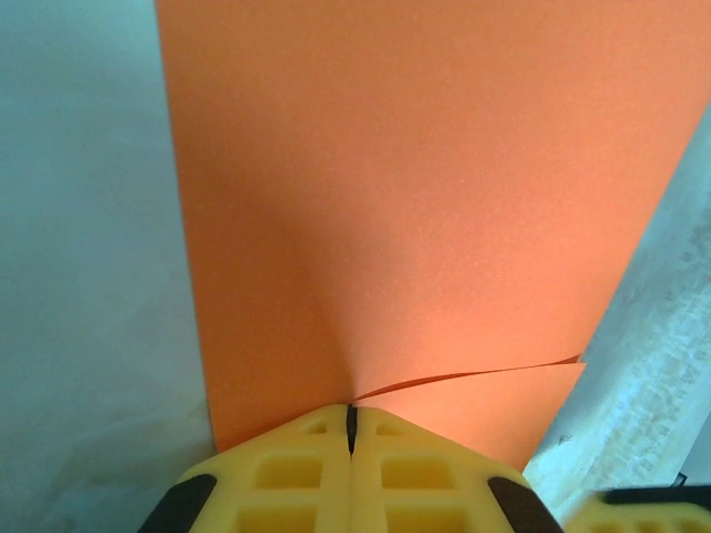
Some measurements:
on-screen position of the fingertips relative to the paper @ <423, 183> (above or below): Below.
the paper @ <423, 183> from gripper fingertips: 0.05 metres.
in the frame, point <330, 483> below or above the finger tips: Below.
